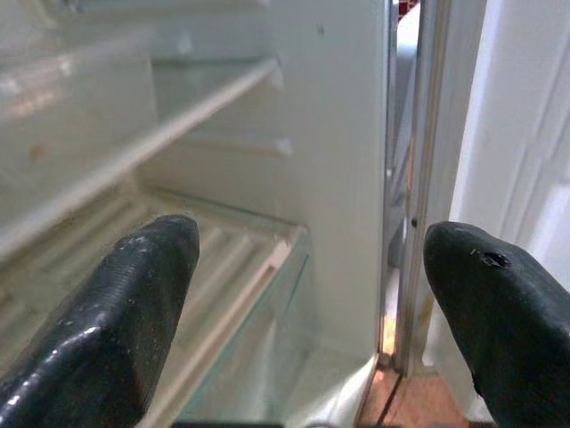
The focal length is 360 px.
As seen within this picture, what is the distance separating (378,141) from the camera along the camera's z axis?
0.302 meters

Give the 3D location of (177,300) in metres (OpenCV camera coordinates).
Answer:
(-0.026, 0.020, 0.086)

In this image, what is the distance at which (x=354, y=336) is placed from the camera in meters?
0.500

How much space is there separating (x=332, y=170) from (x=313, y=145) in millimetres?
30

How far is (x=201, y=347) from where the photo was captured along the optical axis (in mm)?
278

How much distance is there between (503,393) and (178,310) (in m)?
0.071

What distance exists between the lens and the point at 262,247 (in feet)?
1.172

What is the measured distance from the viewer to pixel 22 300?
1.095ft

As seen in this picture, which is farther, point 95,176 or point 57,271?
point 57,271

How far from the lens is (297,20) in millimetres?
265

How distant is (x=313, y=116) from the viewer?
31.2cm

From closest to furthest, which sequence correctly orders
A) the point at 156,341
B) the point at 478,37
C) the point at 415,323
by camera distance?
the point at 156,341, the point at 478,37, the point at 415,323

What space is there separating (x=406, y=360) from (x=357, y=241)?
0.220m

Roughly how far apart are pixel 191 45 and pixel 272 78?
0.081 m

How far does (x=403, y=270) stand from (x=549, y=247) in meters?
0.169

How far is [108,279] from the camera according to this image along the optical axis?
63mm

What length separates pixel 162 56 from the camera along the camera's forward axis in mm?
335

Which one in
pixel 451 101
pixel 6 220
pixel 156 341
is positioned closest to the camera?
pixel 156 341

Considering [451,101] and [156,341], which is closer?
[156,341]

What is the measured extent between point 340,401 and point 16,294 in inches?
15.42

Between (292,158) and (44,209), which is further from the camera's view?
(292,158)

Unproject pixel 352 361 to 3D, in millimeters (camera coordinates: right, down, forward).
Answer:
(94, 208, 517)

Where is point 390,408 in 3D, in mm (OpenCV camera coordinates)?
(149, 277, 518)
